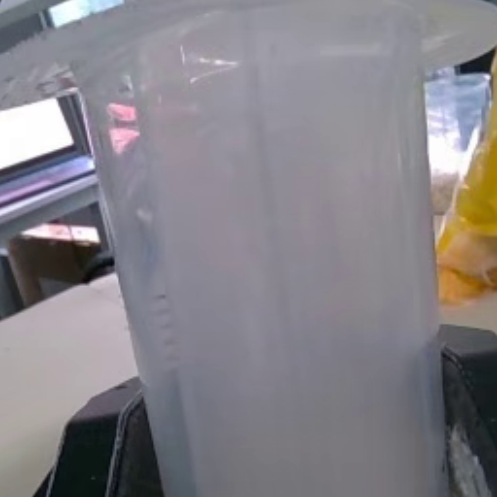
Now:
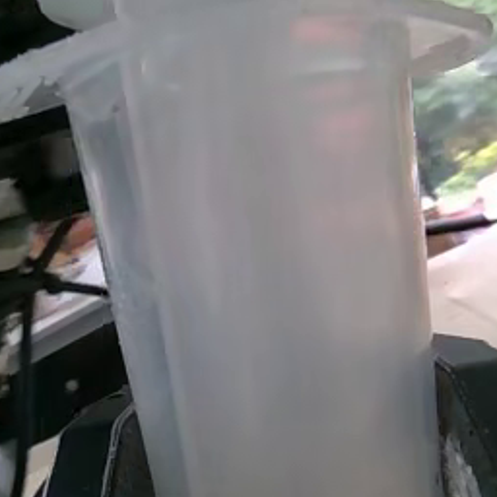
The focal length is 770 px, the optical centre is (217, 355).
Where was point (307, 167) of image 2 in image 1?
moved
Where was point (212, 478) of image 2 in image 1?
moved
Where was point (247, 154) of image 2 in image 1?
moved
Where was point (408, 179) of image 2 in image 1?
moved
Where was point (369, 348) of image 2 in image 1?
moved
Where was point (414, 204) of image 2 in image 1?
moved
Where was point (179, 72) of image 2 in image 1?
moved
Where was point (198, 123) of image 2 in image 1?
moved
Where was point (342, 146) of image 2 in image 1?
moved
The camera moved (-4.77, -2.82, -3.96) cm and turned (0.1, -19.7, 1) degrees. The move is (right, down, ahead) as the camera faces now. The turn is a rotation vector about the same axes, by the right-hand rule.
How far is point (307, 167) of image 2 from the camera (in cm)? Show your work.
In image 1: it moved, so can't triangulate
Depth by eye ≈ 7.0 cm
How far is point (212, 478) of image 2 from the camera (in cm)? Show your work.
In image 1: it moved, so can't triangulate
Depth by eye ≈ 7.7 cm
